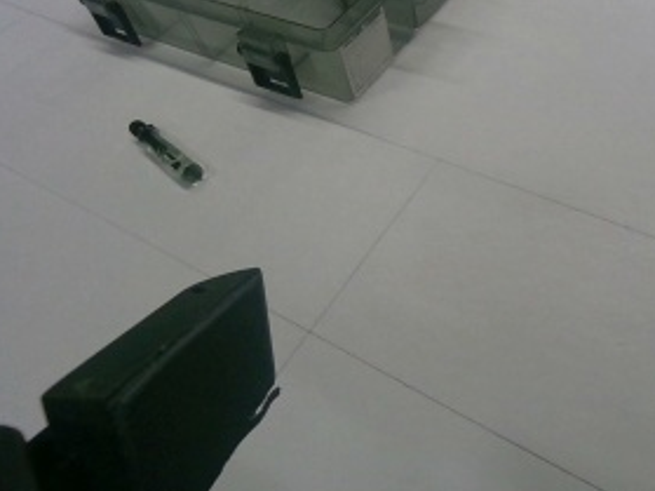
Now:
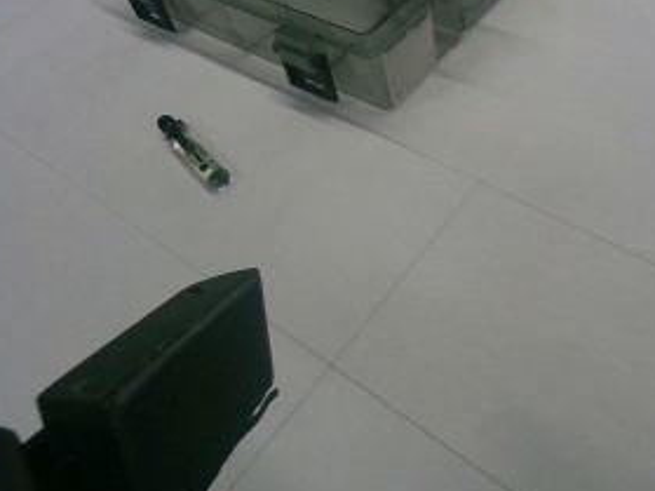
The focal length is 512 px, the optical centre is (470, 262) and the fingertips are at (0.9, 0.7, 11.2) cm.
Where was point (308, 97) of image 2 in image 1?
[274, 96]
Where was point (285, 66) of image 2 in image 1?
[250, 69]
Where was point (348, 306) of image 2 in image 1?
[322, 278]
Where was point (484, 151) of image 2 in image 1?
[442, 133]
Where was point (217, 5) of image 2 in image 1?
[180, 16]
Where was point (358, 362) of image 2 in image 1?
[334, 327]
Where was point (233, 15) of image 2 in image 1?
[197, 25]
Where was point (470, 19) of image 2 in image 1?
[422, 17]
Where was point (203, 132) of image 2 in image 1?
[175, 133]
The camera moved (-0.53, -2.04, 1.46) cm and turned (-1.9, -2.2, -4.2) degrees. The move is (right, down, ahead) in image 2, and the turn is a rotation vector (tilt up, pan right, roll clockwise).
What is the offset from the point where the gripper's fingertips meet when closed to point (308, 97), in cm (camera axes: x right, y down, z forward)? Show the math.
Same point in image 1: (274, 96)
Lens distortion: small
Corrected for the turn = (274, 96) rotated by (1.9, 2.2, 4.2) degrees = (307, 66)
Disparity in y = 66 − 97 = -31 px
Pixels from centre = 66 − 262 = -196 px
Depth = (focal length × move down − pixels from centre × move ahead) ÷ disparity = (512 × (-2.04) − (-196) × 1.46) ÷ (-31) = (-1044.48 − (-286.16)) ÷ (-31) = -758.32 ÷ (-31) = 24.5 cm
Right of the camera = (x − centre x) × depth ÷ focal length = (308 − 470) × 24.5 ÷ 512 = -7.8 cm
Down from the camera = (y − centre y) × depth ÷ focal length = (97 − 262) × 24.5 ÷ 512 = -7.9 cm
From the fingertips = (right, down, depth) − fingertips = (-7.8, -7.9, 24.5) − (0.9, 0.7, 11.2) = (-8.7, -8.6, 13.3) cm
Would closing now pinch that exact spot? no
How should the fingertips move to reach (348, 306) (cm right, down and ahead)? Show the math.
Same point in image 1: (322, 278)
Lens distortion: small
Corrected for the turn = (322, 278) rotated by (1.9, 2.2, 4.2) degrees = (343, 251)
Disparity in y = 251 − 306 = -55 px
Pixels from centre = 251 − 262 = -11 px
Depth = (focal length × move down − pixels from centre × move ahead) ÷ disparity = (512 × (-2.04) − (-11) × 1.46) ÷ (-55) = (-1044.48 − (-16.06)) ÷ (-55) = -1028.42 ÷ (-55) = 18.7 cm
Right of the camera = (x − centre x) × depth ÷ focal length = (348 − 470) × 18.7 ÷ 512 = -4.5 cm
Down from the camera = (y − centre y) × depth ÷ focal length = (306 − 262) × 18.7 ÷ 512 = 1.6 cm
From the fingertips = (right, down, depth) − fingertips = (-4.5, 1.6, 18.7) − (0.9, 0.7, 11.2) = (-5.4, 0.9, 7.5) cm
Would closing now pinch that exact spot? no
